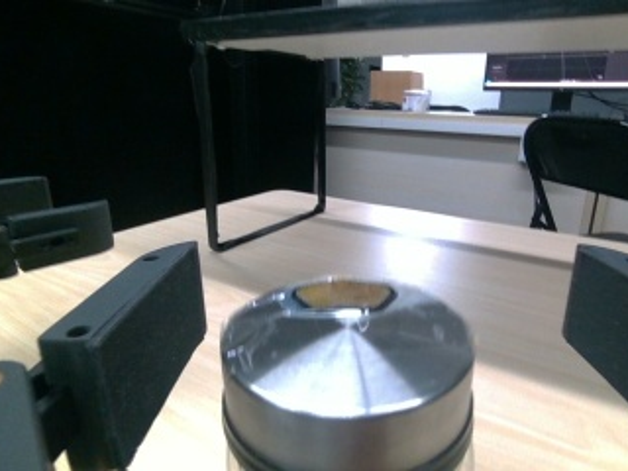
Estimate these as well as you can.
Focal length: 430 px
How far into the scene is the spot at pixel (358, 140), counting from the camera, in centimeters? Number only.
180.7
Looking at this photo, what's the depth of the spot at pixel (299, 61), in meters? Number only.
1.535
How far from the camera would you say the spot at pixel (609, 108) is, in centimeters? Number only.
157.5
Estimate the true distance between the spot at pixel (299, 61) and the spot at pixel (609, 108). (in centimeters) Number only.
121.0
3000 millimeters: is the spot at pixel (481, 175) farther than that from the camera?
no
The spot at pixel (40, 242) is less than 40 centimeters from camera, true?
yes
